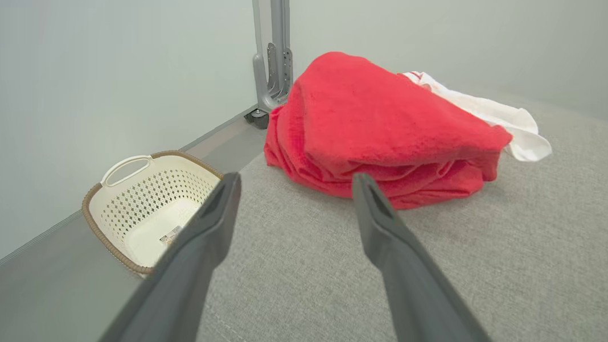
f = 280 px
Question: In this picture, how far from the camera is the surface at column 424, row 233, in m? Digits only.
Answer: 0.226

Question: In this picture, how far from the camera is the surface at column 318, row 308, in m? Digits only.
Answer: 0.188

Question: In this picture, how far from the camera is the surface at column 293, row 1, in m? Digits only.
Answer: 0.761

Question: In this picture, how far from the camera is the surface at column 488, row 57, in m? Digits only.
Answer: 0.636

